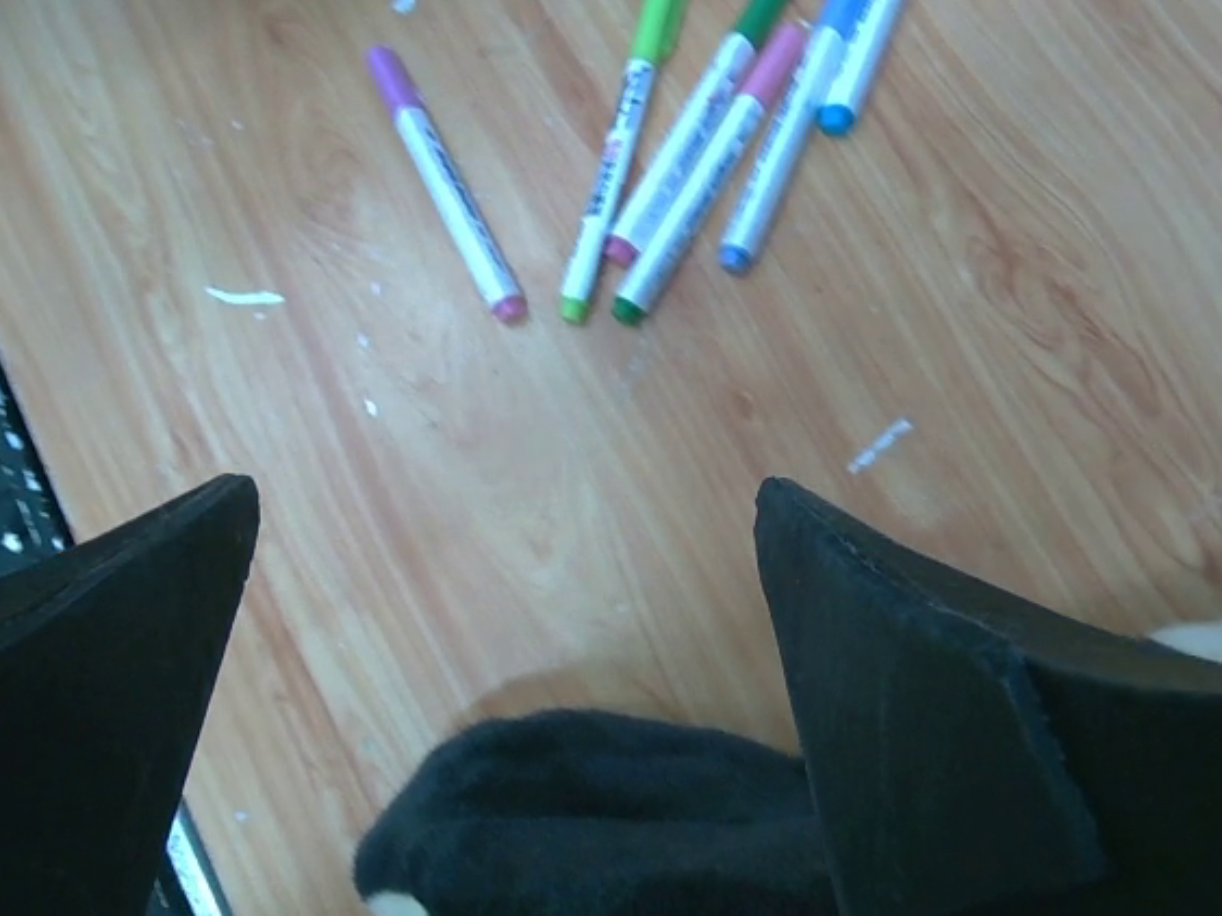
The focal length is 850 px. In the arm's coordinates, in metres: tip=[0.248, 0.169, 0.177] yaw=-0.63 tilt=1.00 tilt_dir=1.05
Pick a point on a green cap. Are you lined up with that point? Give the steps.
Green cap: at (663, 9)
Where the gripper would land if lowered straight down: (594, 500)
Gap right in the image ≈ 0.029 m
Gap up in the image ≈ 0.181 m
Image right, in the arm's axes = (cos(yaw), sin(yaw)) = (cos(-0.63), sin(-0.63)) = (0.808, -0.589)
Image up, in the arm's axes = (-sin(yaw), cos(yaw)) = (0.589, 0.808)
Move = gap right × image right + gap up × image up = 0.029 × (0.808, -0.589) + 0.181 × (0.589, 0.808) = (0.130, 0.129) m
New position = tip + move = (0.248, 0.169) + (0.130, 0.129) = (0.378, 0.298) m
Length of the move = √(0.130² + 0.129²) = 0.183 m
Lined up (within 0.02 m)? 0.183 ≥ 0.02, so no
